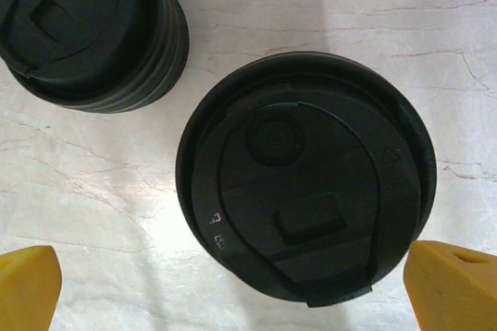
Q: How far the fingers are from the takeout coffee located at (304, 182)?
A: approx. 0.045 meters
